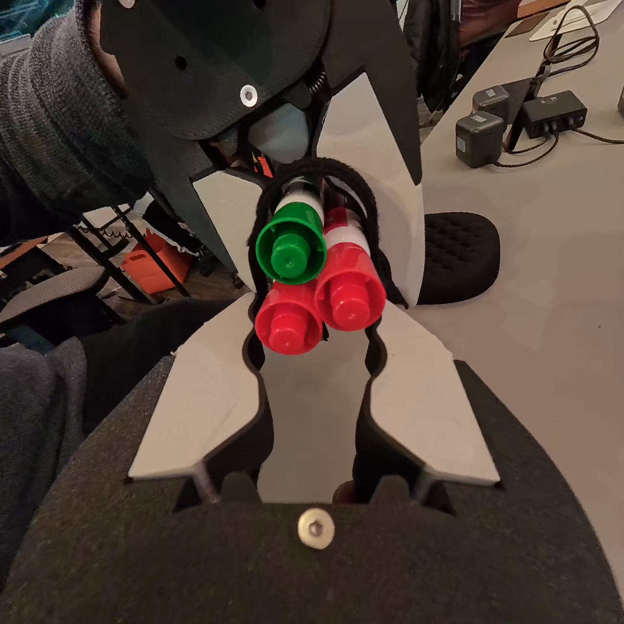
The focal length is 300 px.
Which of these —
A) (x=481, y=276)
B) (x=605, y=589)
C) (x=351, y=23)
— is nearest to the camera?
(x=605, y=589)

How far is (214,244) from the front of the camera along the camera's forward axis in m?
0.131

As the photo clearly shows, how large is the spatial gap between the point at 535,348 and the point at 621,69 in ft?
2.371

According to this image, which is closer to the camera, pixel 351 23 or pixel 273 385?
pixel 351 23

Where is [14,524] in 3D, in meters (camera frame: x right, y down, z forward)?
(-0.246, 0.176, 0.241)

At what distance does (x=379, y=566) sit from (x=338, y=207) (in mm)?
105

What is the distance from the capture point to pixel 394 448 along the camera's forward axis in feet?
0.212

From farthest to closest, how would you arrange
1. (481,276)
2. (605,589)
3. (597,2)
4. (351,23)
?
(597,2), (481,276), (351,23), (605,589)

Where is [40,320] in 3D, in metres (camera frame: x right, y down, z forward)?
(-0.459, 0.016, 0.508)

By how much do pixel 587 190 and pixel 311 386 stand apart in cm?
33.8

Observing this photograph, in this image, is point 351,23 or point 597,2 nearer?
point 351,23

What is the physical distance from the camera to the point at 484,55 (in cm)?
151.7

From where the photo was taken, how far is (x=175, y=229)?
1.914 metres

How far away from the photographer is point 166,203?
4.904 ft

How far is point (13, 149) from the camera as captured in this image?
0.227m

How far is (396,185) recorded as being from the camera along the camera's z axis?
11.3cm

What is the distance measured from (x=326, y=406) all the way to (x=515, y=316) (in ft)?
0.531

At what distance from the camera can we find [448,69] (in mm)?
1553

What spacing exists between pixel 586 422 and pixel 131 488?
0.222 m

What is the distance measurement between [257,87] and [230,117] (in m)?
0.013

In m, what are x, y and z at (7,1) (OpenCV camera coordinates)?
(-3.721, -3.778, 3.835)

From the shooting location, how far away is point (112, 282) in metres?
2.488
